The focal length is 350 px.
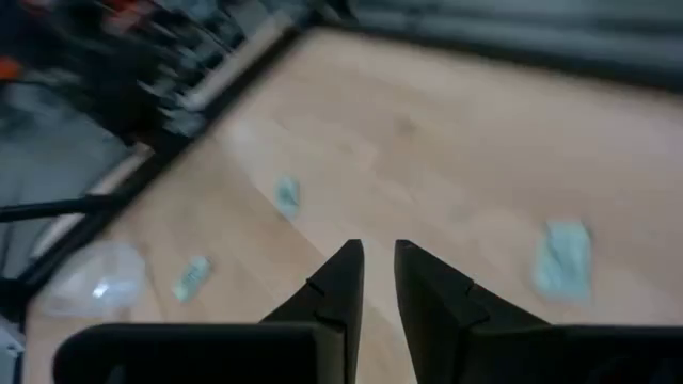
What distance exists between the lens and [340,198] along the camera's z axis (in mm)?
397

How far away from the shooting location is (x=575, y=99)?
331 millimetres

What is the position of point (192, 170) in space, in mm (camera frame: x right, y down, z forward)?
(-255, -39, 587)

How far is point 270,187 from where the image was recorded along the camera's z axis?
1.527 feet

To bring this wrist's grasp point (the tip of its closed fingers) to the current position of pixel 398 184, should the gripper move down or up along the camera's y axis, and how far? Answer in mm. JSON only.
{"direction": "up", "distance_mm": 28}

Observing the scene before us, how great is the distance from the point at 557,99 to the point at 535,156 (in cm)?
7.2

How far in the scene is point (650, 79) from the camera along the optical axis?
30.2 cm

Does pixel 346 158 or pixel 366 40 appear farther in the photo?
pixel 366 40

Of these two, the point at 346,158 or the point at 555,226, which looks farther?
the point at 346,158

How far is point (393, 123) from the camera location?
42.7 centimetres

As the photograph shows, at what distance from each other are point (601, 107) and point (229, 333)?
1.266 feet

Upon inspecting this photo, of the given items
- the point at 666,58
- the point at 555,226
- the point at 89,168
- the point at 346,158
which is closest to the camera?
the point at 555,226

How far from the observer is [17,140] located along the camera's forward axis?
379.9 cm

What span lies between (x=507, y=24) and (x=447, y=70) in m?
0.094

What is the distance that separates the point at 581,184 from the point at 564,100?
0.326 ft

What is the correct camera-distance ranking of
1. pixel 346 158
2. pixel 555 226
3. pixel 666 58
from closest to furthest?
pixel 555 226 → pixel 666 58 → pixel 346 158

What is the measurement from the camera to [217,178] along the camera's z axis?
1.758 feet

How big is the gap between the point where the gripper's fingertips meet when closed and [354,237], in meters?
0.250

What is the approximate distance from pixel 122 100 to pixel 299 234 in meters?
0.386

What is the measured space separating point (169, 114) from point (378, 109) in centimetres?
39.0

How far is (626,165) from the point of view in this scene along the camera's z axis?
0.905 feet

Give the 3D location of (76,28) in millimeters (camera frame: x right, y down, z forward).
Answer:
(-329, -204, 423)

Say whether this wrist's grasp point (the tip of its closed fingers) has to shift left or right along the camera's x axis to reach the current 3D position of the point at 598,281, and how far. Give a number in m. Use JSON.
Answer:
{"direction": "right", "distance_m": 0.170}

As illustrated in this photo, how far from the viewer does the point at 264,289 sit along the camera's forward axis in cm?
37.4

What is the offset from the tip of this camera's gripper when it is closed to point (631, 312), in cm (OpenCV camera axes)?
(17.9, 6.0, 11.5)

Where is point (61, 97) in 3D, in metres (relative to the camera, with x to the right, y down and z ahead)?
(-0.344, -0.117, 0.418)

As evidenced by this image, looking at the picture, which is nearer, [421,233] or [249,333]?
[249,333]
